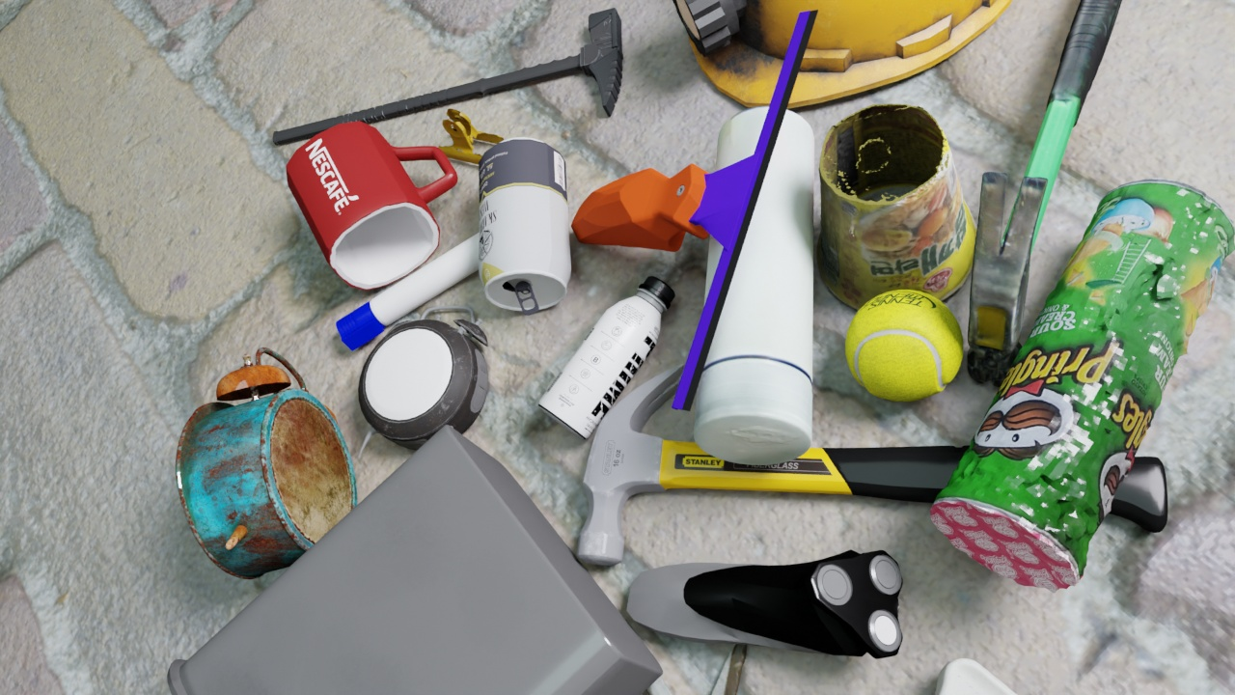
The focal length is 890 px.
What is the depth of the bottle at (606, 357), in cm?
58.8
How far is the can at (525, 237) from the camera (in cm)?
63.3
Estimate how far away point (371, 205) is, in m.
0.64
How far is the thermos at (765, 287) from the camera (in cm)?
54.2
